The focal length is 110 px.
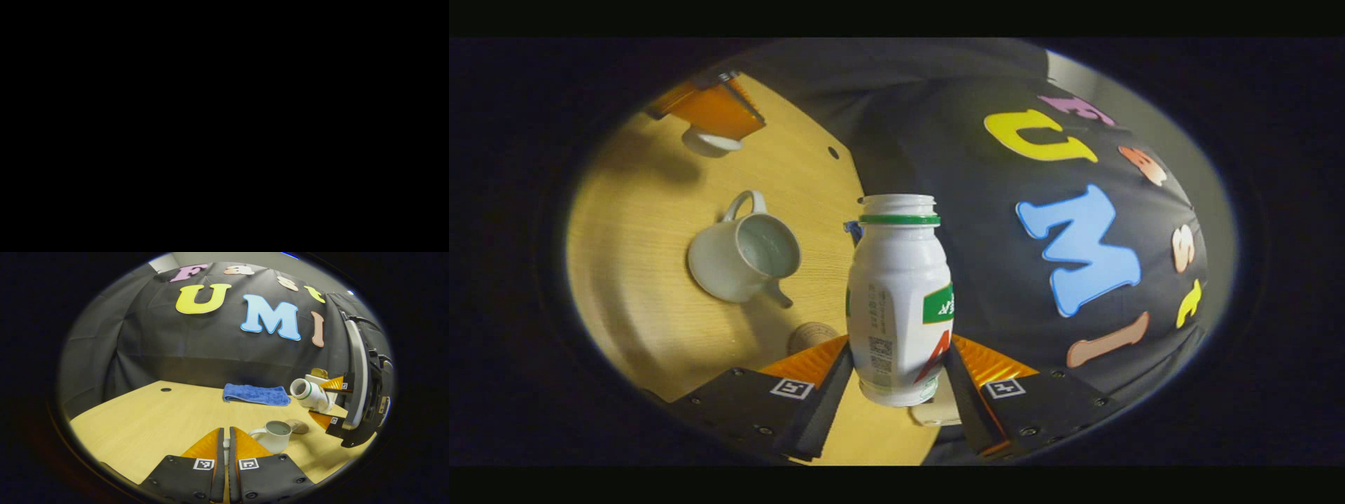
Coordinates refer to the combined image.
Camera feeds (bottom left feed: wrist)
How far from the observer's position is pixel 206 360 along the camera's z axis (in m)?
0.624

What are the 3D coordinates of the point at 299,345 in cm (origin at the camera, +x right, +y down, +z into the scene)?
(48.2, -25.2, 56.4)

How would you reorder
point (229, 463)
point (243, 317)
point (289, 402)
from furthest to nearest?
point (243, 317), point (289, 402), point (229, 463)

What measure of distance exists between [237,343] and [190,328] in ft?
0.991

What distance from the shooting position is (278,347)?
23.00 inches

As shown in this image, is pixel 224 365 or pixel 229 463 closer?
pixel 229 463

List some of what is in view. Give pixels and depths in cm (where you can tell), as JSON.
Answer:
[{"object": "white teapot lid", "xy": [226, 446]}, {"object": "round brown coaster", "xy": [298, 426], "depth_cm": 28.8}, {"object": "folded blue cloth", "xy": [256, 394], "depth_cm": 54.0}, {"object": "bottle", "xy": [310, 394], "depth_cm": 17.6}]

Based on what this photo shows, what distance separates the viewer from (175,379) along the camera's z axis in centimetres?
67.5

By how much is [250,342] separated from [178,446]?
2.055ft

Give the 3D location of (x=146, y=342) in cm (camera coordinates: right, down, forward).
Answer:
(-52.2, -28.3, 57.1)

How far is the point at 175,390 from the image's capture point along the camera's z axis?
1.817 ft

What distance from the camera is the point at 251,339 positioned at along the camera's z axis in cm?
58.7

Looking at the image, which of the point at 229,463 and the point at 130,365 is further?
the point at 130,365

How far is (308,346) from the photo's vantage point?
1.829 feet

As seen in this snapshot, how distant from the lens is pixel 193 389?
0.617 meters

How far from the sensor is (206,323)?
1.879 ft

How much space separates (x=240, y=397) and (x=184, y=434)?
334 mm

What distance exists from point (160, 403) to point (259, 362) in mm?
560
